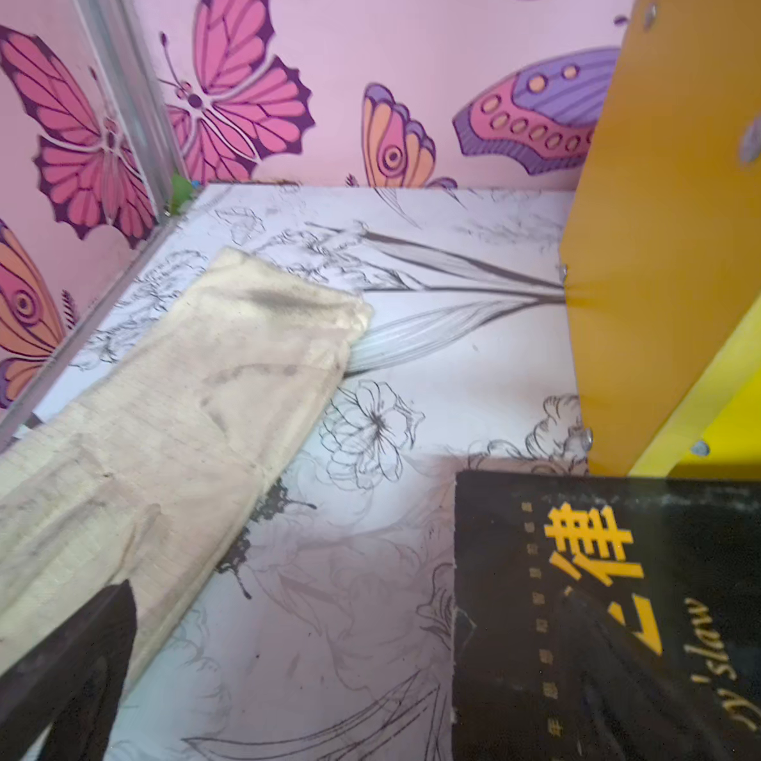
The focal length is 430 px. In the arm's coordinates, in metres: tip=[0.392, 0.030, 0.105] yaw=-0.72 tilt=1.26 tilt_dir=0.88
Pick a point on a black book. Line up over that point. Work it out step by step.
Black book: at (714, 625)
Going straight down, the gripper lands at: (356, 705)
Error right in the image ≈ 0.108 m
Error up in the image ≈ 0.008 m
Image right, in the arm's axes = (cos(yaw), sin(yaw)) = (cos(-0.72), sin(-0.72)) = (0.752, -0.659)
Image up, in the arm's axes = (-sin(yaw), cos(yaw)) = (0.659, 0.752)
Move = error right · image right + error up · image up = 0.108 · (0.752, -0.659) + 0.008 · (0.659, 0.752) = (0.086, -0.065) m
Goal = tip + move = (0.392, 0.030) + (0.086, -0.065) = (0.478, -0.035) m
Length of the move = √(0.086² + (-0.065)²) = 0.108 m
Lined up before moving (within 0.02 m)? 0.108 ≥ 0.02, so no
